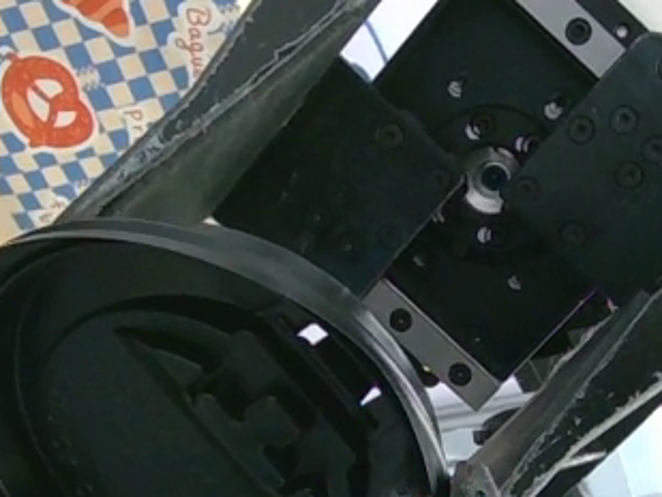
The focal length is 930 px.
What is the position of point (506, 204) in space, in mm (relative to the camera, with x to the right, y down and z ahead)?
(43, -11, 225)

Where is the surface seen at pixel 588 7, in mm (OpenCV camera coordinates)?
(59, -55, 213)

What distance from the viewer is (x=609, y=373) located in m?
0.172

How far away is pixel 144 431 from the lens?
0.164 metres

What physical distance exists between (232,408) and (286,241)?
0.264 feet

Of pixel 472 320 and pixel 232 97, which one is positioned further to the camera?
pixel 472 320

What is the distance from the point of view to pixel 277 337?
14.6cm

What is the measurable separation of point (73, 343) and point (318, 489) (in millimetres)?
48

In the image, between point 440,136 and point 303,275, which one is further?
point 440,136

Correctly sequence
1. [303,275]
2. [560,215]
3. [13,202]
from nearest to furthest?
[303,275]
[560,215]
[13,202]

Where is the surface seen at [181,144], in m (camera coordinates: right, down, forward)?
(-0.025, -0.018, 0.169)

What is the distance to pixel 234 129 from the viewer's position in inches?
7.09

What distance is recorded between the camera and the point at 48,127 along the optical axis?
520 millimetres

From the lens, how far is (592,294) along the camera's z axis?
0.731 ft

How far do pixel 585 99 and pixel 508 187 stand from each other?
26 millimetres

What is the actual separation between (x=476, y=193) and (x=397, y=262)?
1.06 inches

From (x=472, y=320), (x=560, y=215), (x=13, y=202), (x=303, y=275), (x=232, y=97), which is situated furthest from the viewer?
(x=13, y=202)

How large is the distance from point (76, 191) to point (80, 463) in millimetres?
385

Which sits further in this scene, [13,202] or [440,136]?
[13,202]

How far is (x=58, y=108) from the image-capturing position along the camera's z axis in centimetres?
51.2

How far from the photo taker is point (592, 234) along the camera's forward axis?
0.209m

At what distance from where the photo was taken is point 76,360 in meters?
0.163
